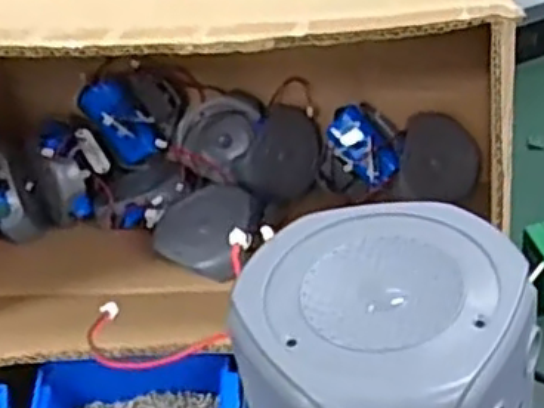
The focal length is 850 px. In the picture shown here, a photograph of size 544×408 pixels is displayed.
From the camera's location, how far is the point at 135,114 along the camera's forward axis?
756mm

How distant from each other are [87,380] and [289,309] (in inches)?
15.42

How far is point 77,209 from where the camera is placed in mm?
740

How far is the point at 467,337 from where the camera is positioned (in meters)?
0.205

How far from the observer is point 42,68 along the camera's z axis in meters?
0.800

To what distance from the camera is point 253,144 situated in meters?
0.749

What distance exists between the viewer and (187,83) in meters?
0.775

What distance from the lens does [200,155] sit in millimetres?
756

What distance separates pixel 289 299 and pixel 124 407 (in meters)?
0.383

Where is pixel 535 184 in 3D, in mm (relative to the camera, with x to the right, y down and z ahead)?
(240, -19, 748)

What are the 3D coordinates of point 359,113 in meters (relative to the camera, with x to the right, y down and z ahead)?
(0.078, -0.078, 0.738)

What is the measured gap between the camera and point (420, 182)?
70.6cm

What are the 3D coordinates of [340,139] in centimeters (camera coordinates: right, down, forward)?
(6.1, -5.5, 73.5)

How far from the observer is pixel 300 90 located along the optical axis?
29.66 inches
